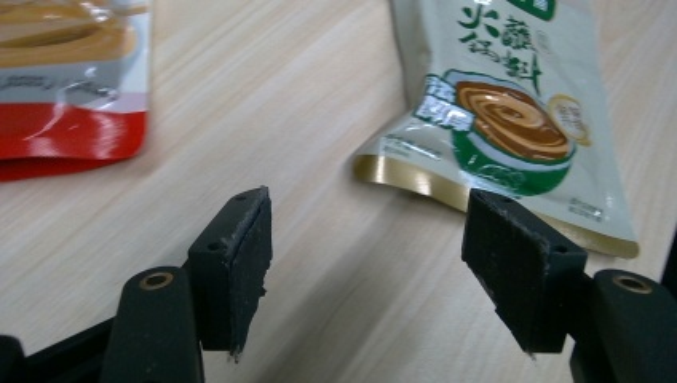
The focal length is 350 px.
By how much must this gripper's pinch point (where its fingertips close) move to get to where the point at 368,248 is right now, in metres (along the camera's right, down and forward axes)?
(0.001, 0.015, 0.020)

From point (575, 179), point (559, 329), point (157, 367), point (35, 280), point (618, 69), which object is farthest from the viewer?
point (618, 69)

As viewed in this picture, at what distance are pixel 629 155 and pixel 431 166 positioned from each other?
0.377ft

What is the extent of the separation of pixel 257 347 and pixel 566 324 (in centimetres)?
8.9

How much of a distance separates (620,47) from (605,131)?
0.237 feet

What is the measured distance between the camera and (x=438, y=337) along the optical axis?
124 millimetres

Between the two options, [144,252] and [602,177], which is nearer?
[144,252]

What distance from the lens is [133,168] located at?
0.132m

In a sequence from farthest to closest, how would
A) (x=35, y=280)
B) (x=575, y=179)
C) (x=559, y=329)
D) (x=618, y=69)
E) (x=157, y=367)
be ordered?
(x=618, y=69)
(x=575, y=179)
(x=35, y=280)
(x=559, y=329)
(x=157, y=367)

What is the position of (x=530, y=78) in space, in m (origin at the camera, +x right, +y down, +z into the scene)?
(0.095, -0.055, 0.169)

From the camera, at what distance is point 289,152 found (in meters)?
0.144

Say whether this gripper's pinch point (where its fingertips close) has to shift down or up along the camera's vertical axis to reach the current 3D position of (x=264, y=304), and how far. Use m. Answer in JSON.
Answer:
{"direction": "down", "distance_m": 0.033}

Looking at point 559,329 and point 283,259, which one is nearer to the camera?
point 559,329

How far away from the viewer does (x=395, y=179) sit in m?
0.132

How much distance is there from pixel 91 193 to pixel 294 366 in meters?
0.096

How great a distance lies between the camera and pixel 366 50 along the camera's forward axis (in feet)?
0.565

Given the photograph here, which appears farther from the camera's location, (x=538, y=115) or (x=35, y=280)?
(x=538, y=115)

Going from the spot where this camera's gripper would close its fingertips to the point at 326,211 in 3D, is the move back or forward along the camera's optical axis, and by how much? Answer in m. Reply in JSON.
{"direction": "forward", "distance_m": 0.024}

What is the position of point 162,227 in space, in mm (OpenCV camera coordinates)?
(-63, 13, 125)

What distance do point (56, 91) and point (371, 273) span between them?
130mm

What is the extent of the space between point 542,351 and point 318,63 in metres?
0.142

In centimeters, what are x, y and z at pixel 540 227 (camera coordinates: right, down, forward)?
(4.4, 0.8, 7.5)

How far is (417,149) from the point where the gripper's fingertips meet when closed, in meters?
0.038

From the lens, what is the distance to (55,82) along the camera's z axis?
0.123 m

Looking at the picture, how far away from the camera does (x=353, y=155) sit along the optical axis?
0.485 ft

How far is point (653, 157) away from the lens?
0.172 m

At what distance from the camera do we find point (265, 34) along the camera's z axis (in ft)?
0.545
